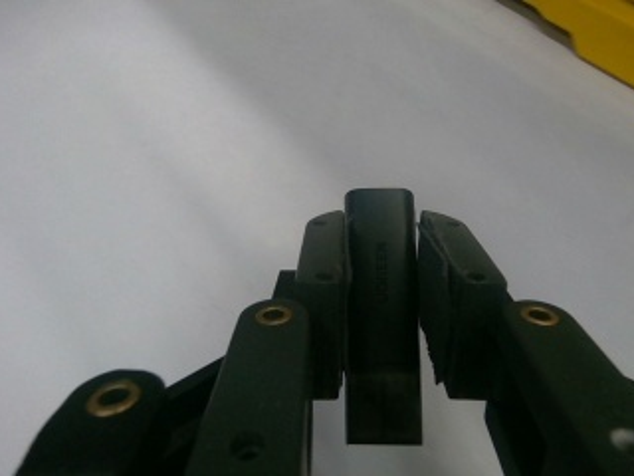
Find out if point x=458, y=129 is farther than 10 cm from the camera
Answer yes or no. yes
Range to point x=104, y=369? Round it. 13 cm
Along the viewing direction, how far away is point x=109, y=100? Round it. 19 cm
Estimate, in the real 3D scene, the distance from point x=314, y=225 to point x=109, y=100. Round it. 13 cm
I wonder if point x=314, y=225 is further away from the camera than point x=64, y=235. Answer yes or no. no
